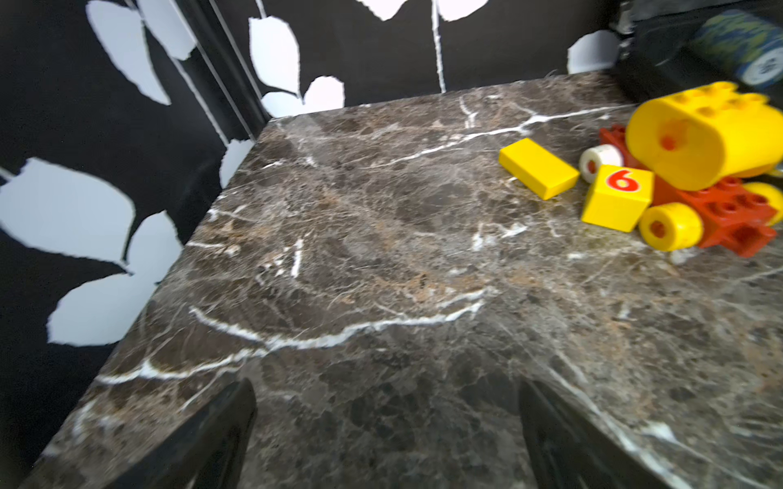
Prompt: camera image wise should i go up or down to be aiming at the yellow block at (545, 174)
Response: Up

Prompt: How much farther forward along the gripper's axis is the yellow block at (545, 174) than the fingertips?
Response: 15.5 cm

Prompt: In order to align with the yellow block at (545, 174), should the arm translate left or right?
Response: Right

